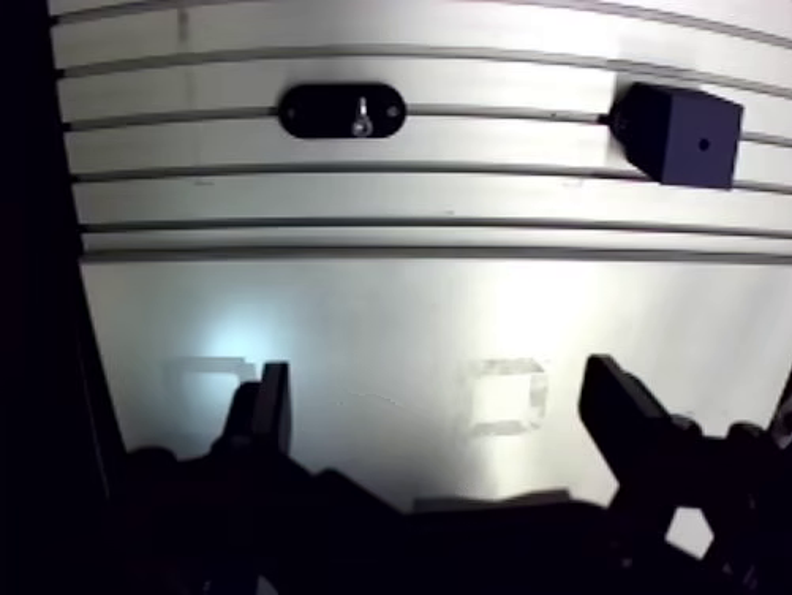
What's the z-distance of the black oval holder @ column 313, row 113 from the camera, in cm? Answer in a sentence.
The black oval holder @ column 313, row 113 has a depth from the camera of 47.5 cm.
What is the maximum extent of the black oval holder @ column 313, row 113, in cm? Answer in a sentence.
Based on the photo, the length of the black oval holder @ column 313, row 113 is estimated at 10.7 cm.
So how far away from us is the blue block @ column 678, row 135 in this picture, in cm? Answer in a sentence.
Relative to the camera, the blue block @ column 678, row 135 sits at a depth of 41.0 cm.
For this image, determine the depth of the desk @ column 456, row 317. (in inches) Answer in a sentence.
The z-distance from the camera to the desk @ column 456, row 317 is 22.2 in.
